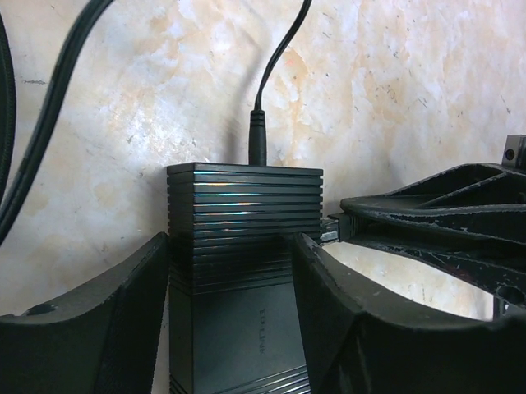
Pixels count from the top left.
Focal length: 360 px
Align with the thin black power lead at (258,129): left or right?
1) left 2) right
2)
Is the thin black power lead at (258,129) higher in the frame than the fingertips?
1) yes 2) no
1)
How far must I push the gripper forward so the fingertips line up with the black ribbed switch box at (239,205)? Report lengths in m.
0.006 metres.
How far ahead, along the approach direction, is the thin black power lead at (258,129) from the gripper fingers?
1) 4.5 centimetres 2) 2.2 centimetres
1)
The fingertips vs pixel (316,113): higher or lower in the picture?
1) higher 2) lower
2)
